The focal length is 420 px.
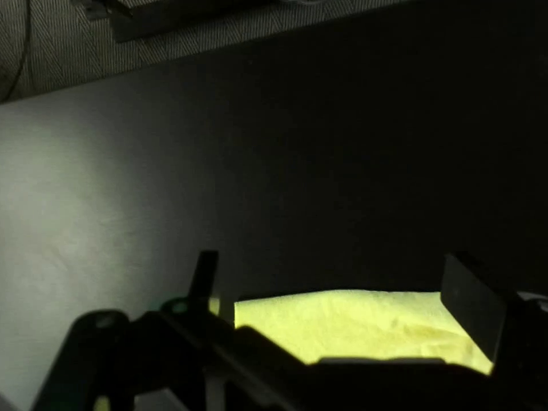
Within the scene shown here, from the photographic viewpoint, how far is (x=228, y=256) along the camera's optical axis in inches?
19.49

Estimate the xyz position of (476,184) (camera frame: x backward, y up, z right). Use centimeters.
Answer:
(-46.2, 2.3, 21.8)

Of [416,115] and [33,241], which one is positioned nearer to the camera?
[416,115]

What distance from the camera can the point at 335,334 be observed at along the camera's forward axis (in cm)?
51.2

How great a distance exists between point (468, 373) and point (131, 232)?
44.9cm

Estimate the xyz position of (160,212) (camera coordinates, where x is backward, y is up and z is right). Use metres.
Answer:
(-0.483, -0.008, -0.133)

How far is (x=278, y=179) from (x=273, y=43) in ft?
0.467

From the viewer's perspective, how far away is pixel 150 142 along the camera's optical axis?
46.1cm

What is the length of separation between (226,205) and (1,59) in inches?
47.73

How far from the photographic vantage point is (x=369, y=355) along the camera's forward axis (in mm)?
522

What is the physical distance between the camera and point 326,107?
1.462 feet

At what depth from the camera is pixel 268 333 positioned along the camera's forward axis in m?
0.514

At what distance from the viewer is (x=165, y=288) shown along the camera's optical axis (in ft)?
1.671

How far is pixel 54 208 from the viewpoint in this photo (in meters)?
0.484

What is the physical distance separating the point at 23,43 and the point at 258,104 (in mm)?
1174

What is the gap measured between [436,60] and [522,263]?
0.811ft

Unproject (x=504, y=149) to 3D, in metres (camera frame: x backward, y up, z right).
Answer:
(-0.452, 0.059, 0.241)

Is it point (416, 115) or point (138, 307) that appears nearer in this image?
point (416, 115)

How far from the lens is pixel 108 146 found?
1.520 feet

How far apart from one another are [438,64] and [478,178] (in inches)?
5.05

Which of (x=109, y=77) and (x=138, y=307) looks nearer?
(x=109, y=77)
